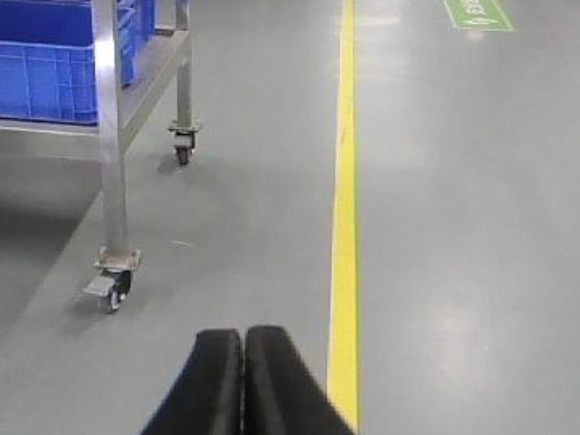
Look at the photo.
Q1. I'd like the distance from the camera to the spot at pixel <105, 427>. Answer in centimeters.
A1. 141.2 centimeters

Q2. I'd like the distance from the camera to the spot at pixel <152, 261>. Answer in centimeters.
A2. 188.5 centimeters

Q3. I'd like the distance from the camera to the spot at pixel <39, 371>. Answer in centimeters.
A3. 140.3 centimeters

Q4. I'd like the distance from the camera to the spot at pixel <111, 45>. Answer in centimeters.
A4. 130.0 centimeters

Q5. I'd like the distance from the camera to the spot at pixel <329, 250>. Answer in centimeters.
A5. 198.5 centimeters

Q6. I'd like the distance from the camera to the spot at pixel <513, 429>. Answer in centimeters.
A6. 148.6 centimeters

